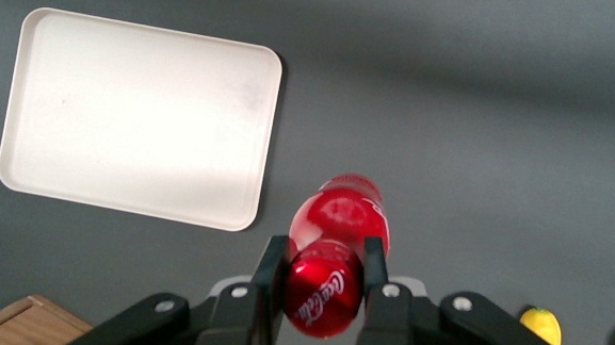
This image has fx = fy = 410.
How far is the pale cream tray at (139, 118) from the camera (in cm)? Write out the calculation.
Real size ≈ 38.1 cm
Edges: (10, 96), (268, 142)
Apparent size = √((268 - 10)² + (142 - 96)²) = 262 px
Distance from the camera = focal length · real size / apparent size = 410 · 38.1 / 262 = 59.6 cm
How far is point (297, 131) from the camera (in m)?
0.590
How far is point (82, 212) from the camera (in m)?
0.592
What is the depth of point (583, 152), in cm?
58.8
